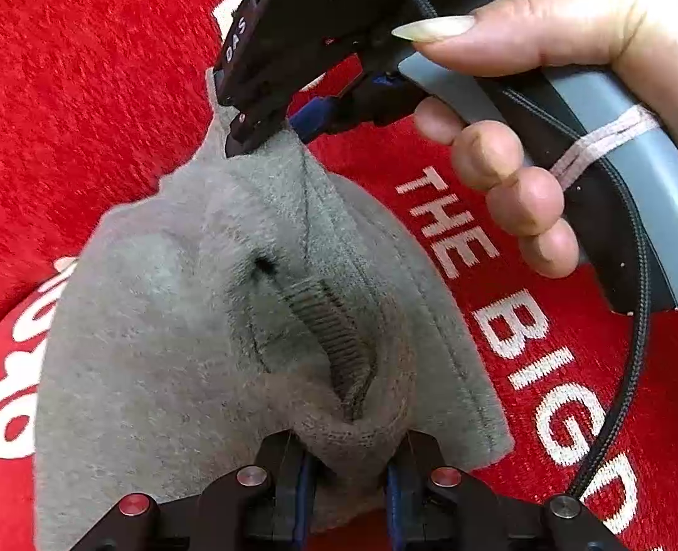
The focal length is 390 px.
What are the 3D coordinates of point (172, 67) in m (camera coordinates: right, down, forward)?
(-0.132, -0.168, 0.256)

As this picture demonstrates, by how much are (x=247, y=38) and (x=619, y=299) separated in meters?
0.132

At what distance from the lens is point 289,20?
98mm

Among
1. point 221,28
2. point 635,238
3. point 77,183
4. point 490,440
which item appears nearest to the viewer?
point 635,238

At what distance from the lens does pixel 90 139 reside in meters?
0.263

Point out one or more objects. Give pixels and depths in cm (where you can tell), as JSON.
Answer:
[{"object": "grey fleece garment", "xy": [234, 314]}, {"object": "red blanket", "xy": [65, 94], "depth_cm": 23.4}]

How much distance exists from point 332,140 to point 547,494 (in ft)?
1.005

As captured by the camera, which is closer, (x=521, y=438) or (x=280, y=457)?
(x=280, y=457)

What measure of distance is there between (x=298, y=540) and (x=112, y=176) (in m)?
0.332

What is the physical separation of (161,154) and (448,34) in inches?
11.52

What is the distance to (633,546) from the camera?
0.304 ft

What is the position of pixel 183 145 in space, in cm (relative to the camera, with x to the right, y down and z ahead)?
(-13.5, -11.5, 30.5)

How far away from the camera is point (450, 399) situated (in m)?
0.135

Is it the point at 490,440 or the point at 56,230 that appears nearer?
the point at 490,440

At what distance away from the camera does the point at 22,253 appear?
0.300 metres

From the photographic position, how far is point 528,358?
6.25 inches

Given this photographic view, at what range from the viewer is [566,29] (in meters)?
0.066

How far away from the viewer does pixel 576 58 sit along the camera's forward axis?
0.072 m
